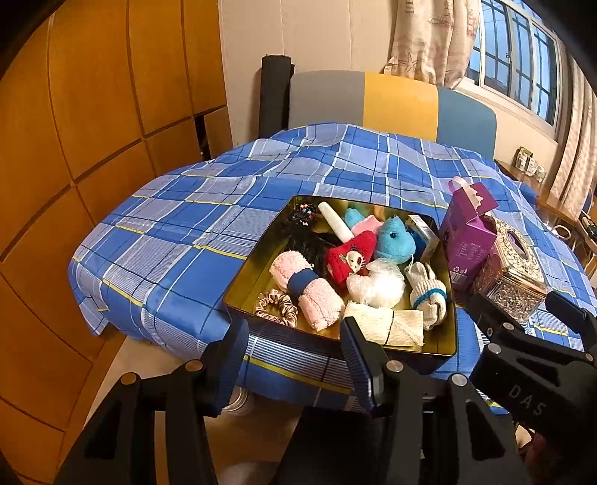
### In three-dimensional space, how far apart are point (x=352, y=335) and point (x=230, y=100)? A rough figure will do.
Roughly 166 cm.

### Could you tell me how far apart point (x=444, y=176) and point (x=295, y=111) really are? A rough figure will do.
Roughly 78 cm.

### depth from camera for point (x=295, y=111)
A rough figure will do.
Roughly 100 cm.

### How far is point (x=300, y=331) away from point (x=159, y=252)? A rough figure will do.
Roughly 35 cm.

